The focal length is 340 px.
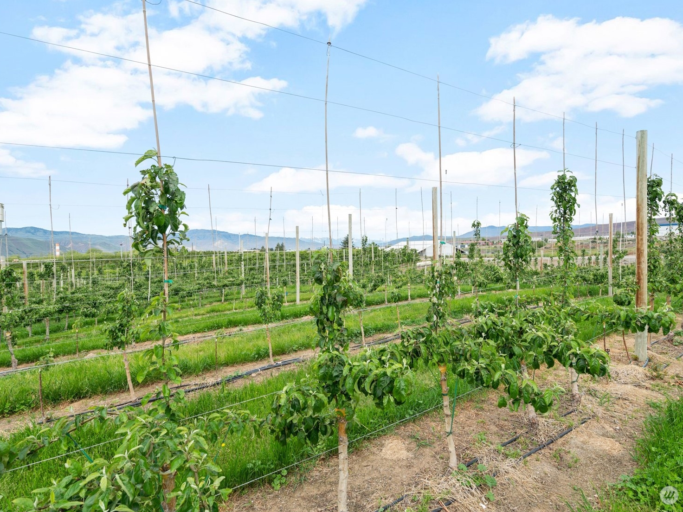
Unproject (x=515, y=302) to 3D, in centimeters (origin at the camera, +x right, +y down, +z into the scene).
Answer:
(283, 75, 531)

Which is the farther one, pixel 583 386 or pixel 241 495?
pixel 583 386

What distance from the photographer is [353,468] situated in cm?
388

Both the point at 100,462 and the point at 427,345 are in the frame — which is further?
the point at 427,345

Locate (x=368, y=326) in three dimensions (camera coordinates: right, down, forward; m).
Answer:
(0.83, 2.14, 10.12)

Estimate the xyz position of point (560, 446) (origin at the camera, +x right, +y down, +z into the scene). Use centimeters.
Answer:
(272, 237, 405)

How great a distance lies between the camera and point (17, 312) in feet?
34.1

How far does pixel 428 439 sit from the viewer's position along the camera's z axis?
431 centimetres

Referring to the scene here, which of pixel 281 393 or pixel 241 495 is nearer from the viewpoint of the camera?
pixel 281 393

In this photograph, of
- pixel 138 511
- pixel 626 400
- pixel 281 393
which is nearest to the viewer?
pixel 138 511

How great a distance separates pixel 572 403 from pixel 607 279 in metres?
14.2

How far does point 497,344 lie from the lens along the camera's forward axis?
3.86 metres

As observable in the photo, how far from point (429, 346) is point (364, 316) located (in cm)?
850

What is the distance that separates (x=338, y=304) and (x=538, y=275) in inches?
767

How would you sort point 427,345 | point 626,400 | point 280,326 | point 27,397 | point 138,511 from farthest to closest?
point 280,326 > point 27,397 > point 626,400 > point 427,345 > point 138,511

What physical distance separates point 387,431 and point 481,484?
1.40 meters

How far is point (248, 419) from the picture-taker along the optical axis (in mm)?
3142

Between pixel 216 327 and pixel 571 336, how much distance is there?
10496 millimetres

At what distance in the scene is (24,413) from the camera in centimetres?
605

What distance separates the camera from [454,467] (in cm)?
360

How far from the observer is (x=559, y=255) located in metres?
6.52

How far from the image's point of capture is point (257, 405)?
16.5 feet

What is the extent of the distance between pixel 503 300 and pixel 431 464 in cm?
288
